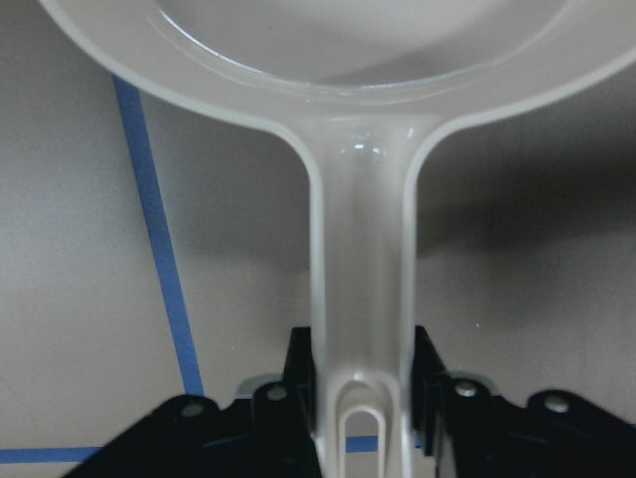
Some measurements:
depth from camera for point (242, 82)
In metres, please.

0.179 m

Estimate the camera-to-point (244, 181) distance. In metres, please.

0.201 m

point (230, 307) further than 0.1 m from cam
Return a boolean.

True

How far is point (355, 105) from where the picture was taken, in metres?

0.173 m

